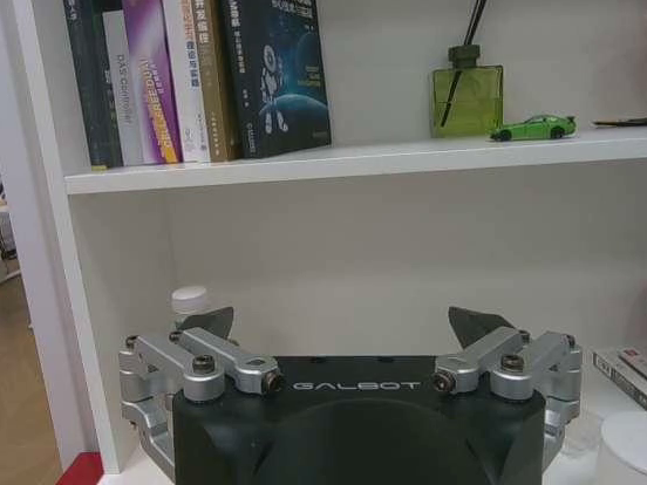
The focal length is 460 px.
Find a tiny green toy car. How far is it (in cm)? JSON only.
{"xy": [544, 127], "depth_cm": 46.0}
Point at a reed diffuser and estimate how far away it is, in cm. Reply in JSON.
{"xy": [469, 91], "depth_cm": 60.5}
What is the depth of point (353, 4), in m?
0.626
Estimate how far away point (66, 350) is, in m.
0.768
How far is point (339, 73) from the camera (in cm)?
64.6
